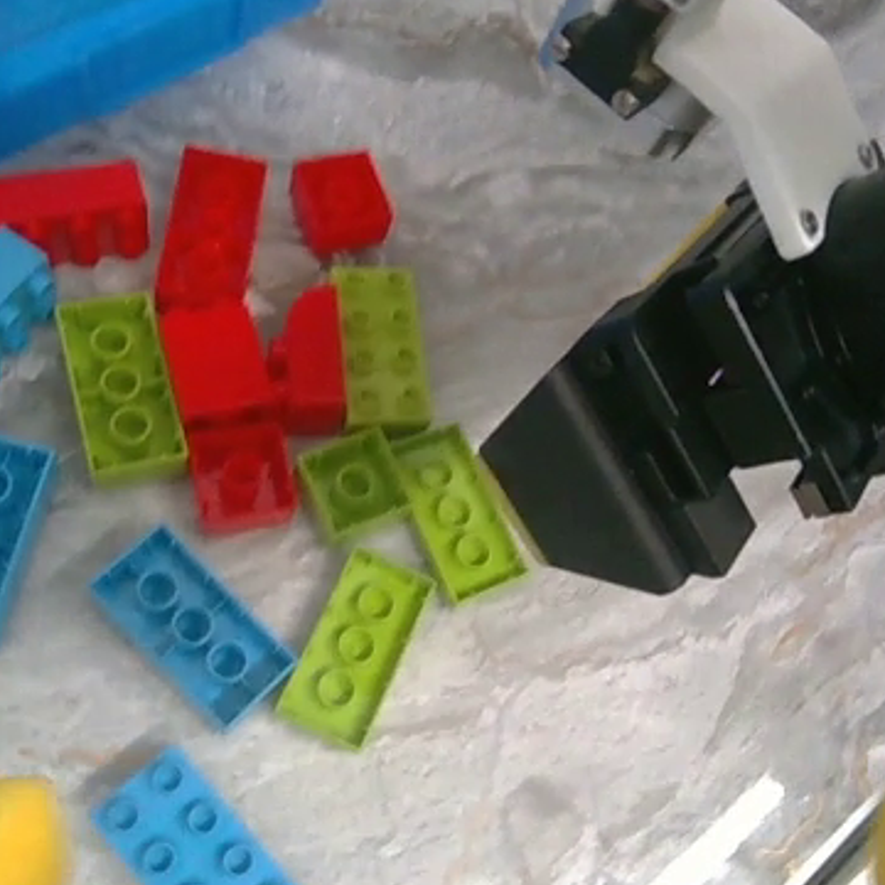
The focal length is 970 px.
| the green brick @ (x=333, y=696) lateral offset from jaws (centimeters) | 4 left |
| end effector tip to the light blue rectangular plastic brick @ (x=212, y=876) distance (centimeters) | 22 |
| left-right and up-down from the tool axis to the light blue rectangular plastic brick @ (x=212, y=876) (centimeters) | 7 left / 16 down |
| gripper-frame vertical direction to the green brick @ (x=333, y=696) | down |
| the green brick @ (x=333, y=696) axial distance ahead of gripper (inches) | 7 |
